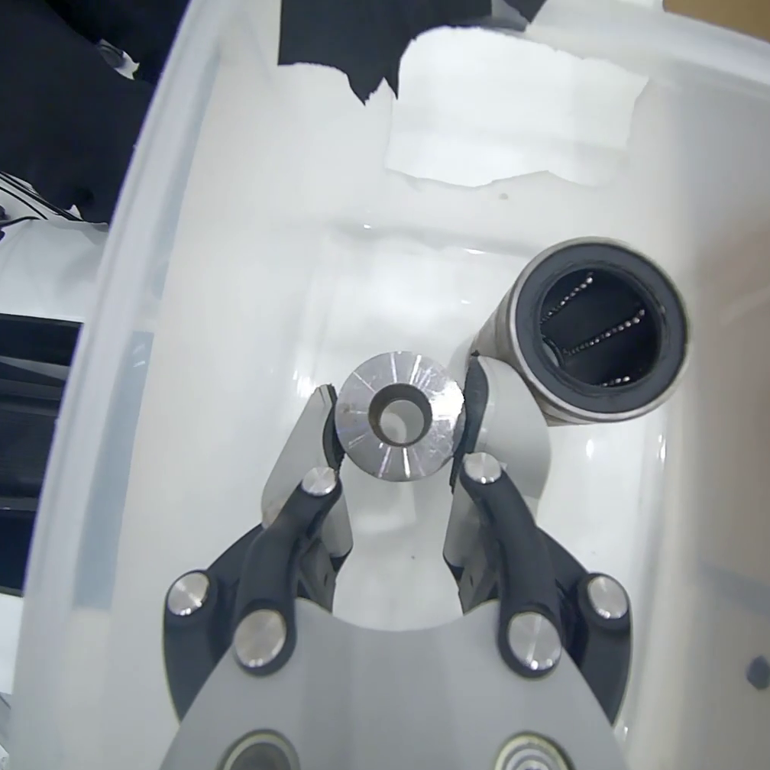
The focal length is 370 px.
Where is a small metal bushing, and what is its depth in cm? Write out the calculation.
Position in the image: (400, 406)
Edge pixels: (399, 351), (399, 480)
Size in pixels = 480 − 351 = 129 px
Physical size ≈ 3.9 cm
Distance from the camera = focal length × physical size ÷ size in pixels = 370 × 3.9 ÷ 129 = 11.2 cm
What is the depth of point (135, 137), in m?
0.34
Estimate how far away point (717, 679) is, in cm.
11.3
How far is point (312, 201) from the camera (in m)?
0.16
